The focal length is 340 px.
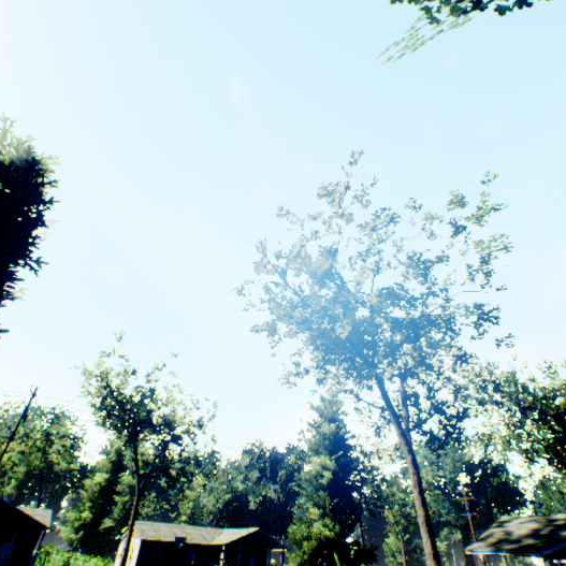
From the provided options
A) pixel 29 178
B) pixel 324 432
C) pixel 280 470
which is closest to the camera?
pixel 29 178

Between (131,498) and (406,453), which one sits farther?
(131,498)

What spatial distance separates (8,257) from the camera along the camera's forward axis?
15.3m

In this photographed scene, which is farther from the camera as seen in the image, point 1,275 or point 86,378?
point 86,378

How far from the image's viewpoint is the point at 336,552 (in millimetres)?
25412

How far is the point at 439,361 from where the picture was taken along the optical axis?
27623 mm

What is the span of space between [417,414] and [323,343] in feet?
23.5

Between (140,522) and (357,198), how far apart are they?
2211 inches

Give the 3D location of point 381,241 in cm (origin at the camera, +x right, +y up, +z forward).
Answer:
(566, 235, 1958)

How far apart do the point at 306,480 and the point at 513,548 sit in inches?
572

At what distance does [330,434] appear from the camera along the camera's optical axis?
3003 cm

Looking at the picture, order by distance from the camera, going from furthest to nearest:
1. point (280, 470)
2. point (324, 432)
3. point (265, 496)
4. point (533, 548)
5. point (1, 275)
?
1. point (280, 470)
2. point (265, 496)
3. point (324, 432)
4. point (533, 548)
5. point (1, 275)

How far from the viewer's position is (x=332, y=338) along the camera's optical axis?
22.3 metres

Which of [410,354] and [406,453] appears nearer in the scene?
[406,453]

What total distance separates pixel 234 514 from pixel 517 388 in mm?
55259

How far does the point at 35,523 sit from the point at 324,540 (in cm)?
3076

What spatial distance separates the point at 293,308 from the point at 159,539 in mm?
43959

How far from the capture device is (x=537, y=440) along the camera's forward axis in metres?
36.6

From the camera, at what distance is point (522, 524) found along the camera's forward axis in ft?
72.2

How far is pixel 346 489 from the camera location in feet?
91.1

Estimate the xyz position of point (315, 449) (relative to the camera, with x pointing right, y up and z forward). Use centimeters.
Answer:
(296, -1509, 3061)

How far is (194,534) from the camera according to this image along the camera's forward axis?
2004 inches

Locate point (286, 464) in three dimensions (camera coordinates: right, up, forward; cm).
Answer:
(78, -3761, 6996)
